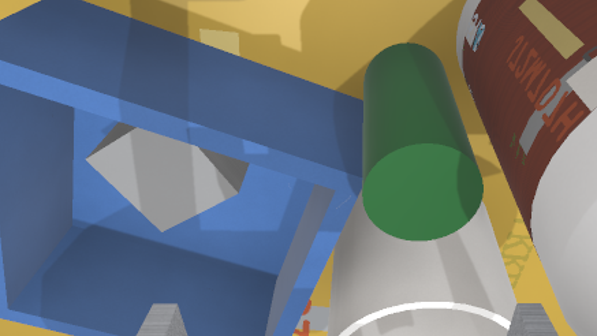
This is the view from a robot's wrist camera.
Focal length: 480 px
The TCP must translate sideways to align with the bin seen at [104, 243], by 4.7 in to the left.
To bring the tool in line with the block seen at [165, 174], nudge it left.
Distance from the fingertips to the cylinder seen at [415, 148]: 2.1 in.
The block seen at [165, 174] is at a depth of 6.8 in.
